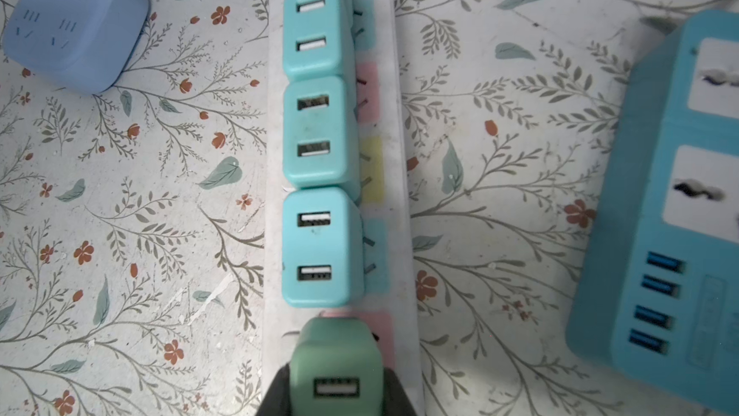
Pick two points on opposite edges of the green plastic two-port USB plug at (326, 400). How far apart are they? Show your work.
Actual size ≈ 2.5 cm
Edges: (289, 400), (383, 400)
Apparent size = 383 − 289 = 94 px
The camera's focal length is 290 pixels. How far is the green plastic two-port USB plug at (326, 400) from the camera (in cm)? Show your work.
Distance = focal length × actual size / apparent size = 290 × 2.5 / 94 = 7.7 cm
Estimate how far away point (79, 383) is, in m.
0.20
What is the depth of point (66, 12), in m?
0.22
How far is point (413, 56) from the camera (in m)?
0.19
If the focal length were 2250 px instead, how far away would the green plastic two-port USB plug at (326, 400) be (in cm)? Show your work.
Distance = focal length × actual size / apparent size = 2250 × 2.5 / 94 = 59.8 cm
